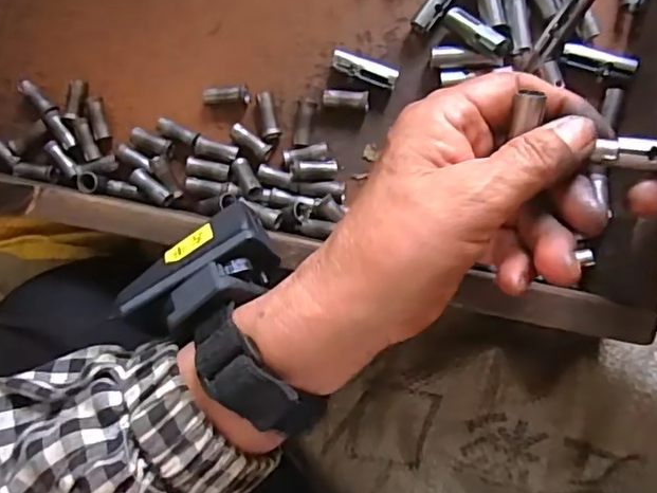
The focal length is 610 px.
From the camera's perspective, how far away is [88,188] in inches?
13.06

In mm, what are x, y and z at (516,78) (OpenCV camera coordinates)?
(74, -66, 241)

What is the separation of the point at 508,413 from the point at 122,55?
30.2 cm

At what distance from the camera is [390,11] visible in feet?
1.086

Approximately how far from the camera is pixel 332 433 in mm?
340

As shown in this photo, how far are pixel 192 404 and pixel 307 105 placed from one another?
0.174 m

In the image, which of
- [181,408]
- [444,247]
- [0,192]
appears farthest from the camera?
[0,192]

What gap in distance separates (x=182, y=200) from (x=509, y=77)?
7.57 inches

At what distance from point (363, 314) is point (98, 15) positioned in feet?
0.859

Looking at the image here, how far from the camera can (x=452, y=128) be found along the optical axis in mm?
230

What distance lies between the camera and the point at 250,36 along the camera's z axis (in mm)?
344

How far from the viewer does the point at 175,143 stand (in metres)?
0.342

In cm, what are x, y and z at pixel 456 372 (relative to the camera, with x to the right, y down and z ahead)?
(6.8, 6.7, 33.4)

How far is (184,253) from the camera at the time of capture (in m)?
0.263

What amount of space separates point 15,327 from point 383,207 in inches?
8.84

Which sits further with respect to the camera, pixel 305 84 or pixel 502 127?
pixel 305 84

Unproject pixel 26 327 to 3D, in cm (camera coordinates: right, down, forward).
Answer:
(-16.4, 4.4, 32.5)

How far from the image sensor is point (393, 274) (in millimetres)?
214

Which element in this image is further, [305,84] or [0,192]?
[305,84]

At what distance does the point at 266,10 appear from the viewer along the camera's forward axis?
1.123 ft

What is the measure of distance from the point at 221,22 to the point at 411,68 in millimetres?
114

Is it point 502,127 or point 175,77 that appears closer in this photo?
point 502,127

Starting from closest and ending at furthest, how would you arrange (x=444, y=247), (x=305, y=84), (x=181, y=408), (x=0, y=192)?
(x=444, y=247), (x=181, y=408), (x=0, y=192), (x=305, y=84)
